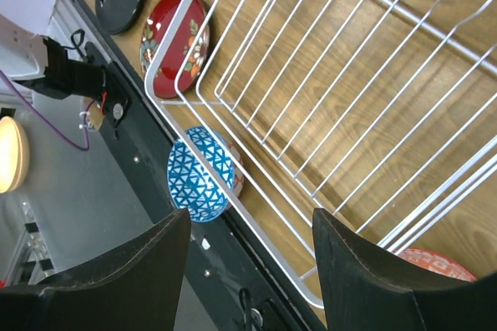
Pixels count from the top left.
1. Given the blue bowl at x=193, y=190, is the dish rack at x=327, y=55 left or right of it in the image?
1) left
2) right
2) right
2. Would the fingertips undershoot the blue bowl at x=193, y=190 if the gripper advanced 30 centimetres?
1) No
2) Yes
1) No
3. Does a 53 centimetres forward stroke of the gripper carry the fingertips past the dish rack at x=327, y=55?
1) No
2) Yes
2) Yes
